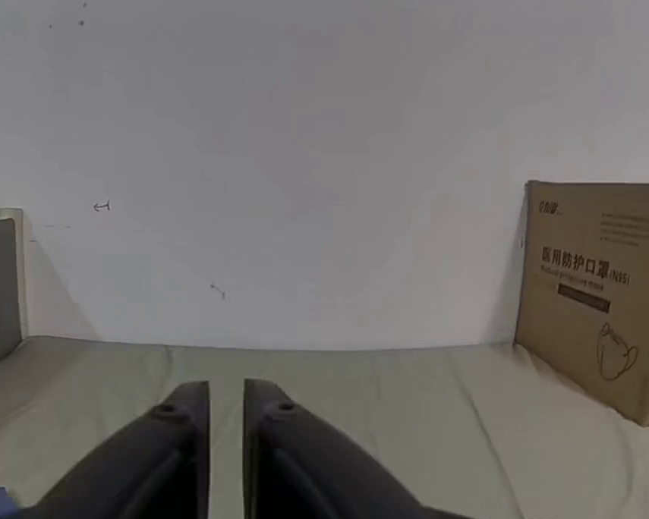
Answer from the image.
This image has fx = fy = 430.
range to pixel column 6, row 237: 36 in
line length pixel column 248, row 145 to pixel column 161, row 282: 17 in
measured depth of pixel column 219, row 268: 45 in
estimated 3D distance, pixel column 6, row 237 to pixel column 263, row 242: 27 in
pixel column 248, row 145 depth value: 43 in
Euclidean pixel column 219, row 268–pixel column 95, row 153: 18 in
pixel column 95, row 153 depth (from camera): 40 in
